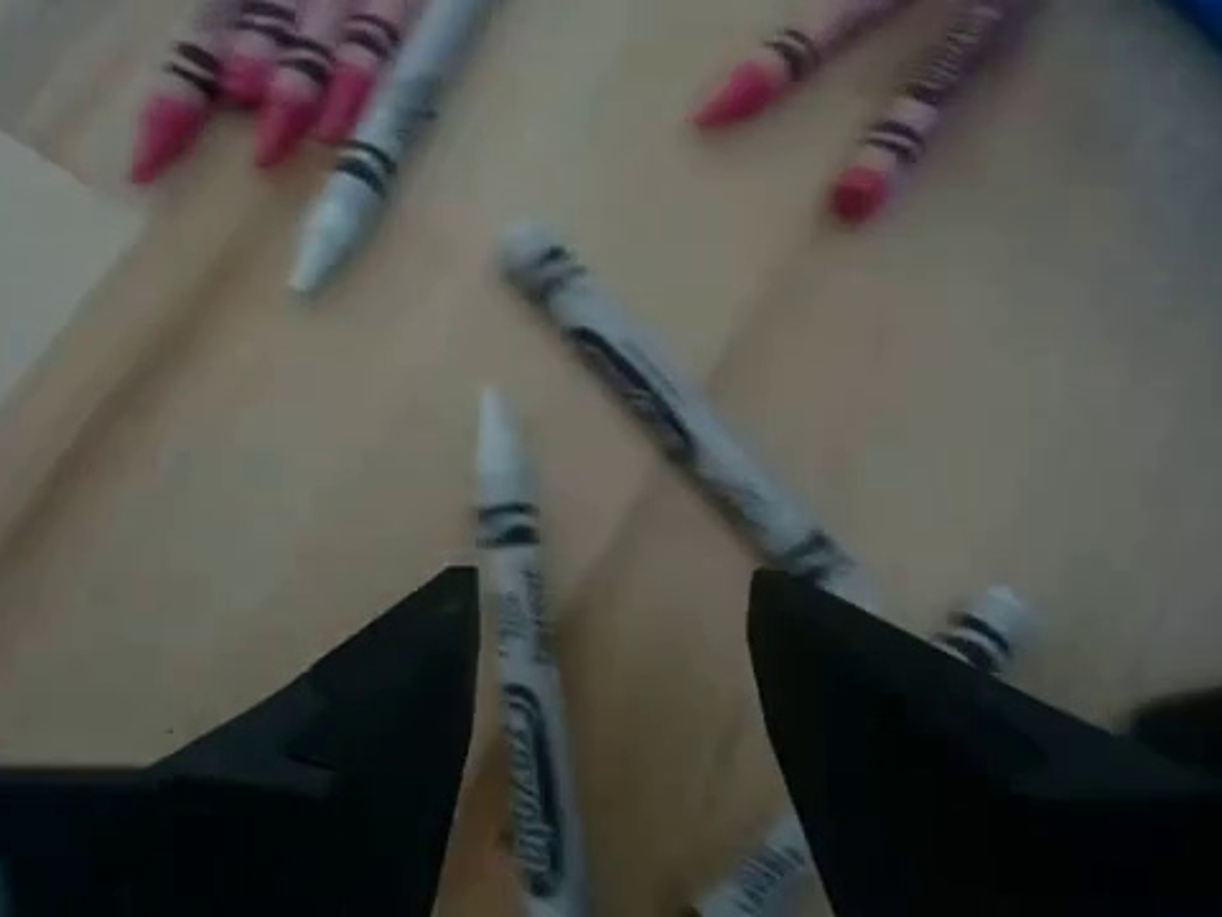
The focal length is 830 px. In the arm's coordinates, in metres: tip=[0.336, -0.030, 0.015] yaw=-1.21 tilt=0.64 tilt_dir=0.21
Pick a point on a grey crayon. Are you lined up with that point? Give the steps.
Grey crayon: at (520, 689)
Going straight down, the gripper lands at: (597, 623)
Error right in the image ≈ -0.012 m
Error up in the image ≈ -0.009 m
Image right, in the arm's axes = (cos(yaw), sin(yaw)) = (cos(-1.21), sin(-1.21)) = (0.353, -0.936)
Image up, in the arm's axes = (-sin(yaw), cos(yaw)) = (0.936, 0.353)
Move = error right × image right + error up × image up = -0.012 × (0.353, -0.936) + (-0.009) × (0.936, 0.353) = (-0.013, 0.008) m
Goal = tip + move = (0.336, -0.030) + (-0.013, 0.008) = (0.323, -0.022) m
Distance to move = √((-0.013)² + 0.008²) = 0.015 m
Lined up (within 0.02 m)? 0.015 < 0.02, so yes
